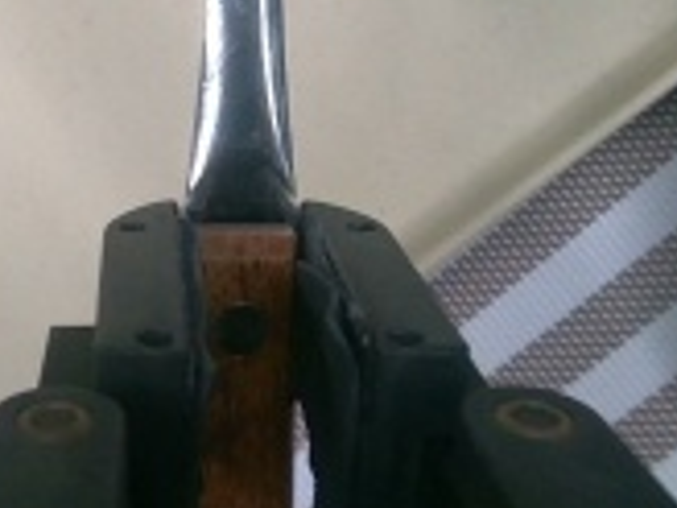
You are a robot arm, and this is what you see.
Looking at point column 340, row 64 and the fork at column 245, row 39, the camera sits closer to the fork at column 245, row 39.
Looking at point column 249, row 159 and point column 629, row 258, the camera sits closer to point column 249, row 159.
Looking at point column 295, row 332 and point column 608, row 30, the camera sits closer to point column 295, row 332.
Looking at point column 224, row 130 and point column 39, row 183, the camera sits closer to point column 224, row 130.
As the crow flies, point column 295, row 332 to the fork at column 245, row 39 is 3.1 cm.
